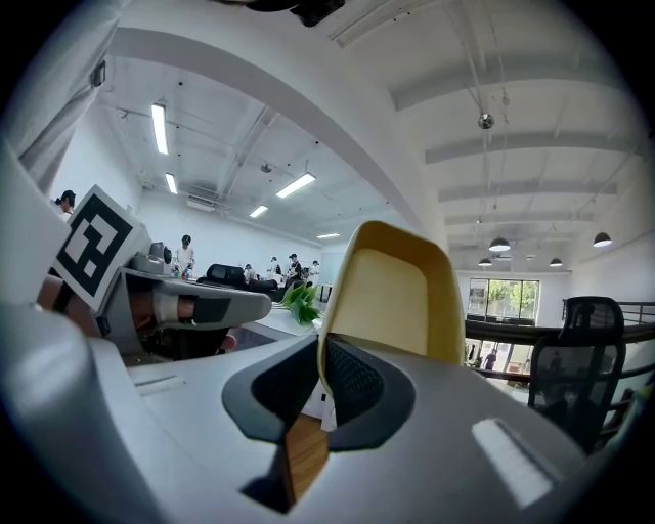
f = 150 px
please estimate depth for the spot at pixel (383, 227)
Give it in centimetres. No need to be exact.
Maybe 16 cm.
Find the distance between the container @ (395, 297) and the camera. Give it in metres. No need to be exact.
That's 0.15 m.
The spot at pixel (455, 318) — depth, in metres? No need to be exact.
Approximately 0.12 m.
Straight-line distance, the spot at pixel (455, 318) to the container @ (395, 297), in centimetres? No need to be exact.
That's roughly 7 cm.
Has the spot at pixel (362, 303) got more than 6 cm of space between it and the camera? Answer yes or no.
Yes.
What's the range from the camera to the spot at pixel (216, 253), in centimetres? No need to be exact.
It's about 479 cm away.
